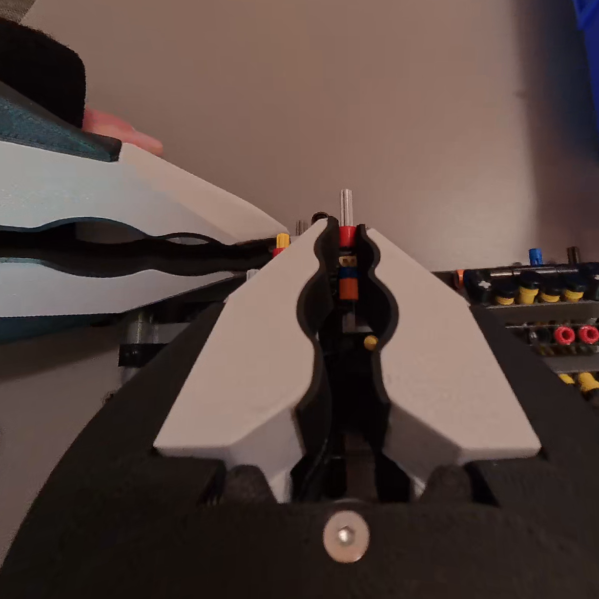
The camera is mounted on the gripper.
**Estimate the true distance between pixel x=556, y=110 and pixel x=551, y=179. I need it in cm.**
3.9

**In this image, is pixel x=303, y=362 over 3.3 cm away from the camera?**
yes

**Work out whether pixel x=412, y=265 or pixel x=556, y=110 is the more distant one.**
pixel x=556, y=110

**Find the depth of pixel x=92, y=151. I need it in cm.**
11.4

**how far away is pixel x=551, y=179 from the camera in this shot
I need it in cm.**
16.6

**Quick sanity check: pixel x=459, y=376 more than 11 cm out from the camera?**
no

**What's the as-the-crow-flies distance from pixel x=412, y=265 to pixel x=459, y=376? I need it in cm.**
4.0

